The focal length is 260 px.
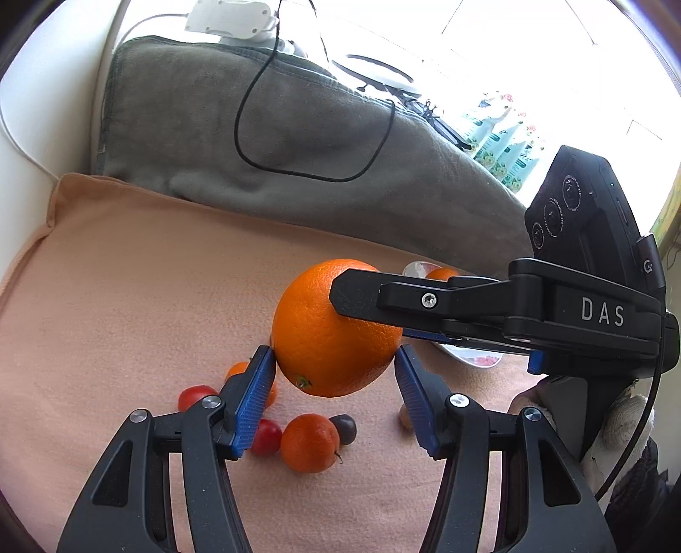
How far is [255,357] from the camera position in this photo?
10.6cm

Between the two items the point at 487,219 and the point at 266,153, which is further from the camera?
the point at 487,219

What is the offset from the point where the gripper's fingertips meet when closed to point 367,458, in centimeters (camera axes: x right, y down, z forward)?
(2.4, 9.9, 3.6)

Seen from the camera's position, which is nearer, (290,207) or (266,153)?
(266,153)

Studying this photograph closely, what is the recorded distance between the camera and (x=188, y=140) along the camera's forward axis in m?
0.23

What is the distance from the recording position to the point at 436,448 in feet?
0.20

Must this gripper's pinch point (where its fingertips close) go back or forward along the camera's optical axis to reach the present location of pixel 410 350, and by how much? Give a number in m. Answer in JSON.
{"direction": "back", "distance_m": 0.021}

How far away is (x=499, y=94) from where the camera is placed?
37.2 centimetres

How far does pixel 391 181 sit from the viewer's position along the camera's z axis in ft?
0.95

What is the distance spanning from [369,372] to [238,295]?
0.16m

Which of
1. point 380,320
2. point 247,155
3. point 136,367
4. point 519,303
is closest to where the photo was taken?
point 519,303

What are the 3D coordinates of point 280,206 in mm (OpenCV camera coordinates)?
(-64, -88, 288)

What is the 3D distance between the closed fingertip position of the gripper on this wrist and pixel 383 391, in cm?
11.8

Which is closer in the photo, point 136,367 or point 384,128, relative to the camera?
point 136,367

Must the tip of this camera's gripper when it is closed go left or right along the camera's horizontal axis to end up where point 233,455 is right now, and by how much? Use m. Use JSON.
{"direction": "left", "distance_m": 0.030}

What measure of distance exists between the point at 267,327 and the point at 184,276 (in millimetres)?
92

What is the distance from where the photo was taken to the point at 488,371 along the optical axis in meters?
0.30

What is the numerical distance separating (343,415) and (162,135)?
1.093 feet

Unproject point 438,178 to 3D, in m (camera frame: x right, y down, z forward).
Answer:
(0.129, -0.132, 0.295)

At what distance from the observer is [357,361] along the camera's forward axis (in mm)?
104

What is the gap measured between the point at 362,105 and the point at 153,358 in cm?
30.7

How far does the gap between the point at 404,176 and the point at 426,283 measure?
9.55 inches

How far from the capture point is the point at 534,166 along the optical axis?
18.95 inches

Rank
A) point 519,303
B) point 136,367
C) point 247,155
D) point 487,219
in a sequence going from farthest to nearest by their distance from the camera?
point 487,219, point 247,155, point 136,367, point 519,303

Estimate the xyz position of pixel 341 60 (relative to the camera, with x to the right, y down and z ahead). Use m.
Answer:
(0.013, -0.491, 0.422)

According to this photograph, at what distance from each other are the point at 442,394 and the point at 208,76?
0.32 m

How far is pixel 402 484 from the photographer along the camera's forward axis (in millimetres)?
156
